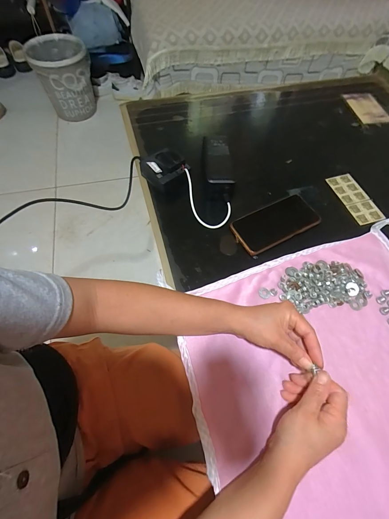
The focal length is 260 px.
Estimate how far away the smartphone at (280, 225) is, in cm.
47.1
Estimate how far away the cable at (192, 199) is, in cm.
48.6
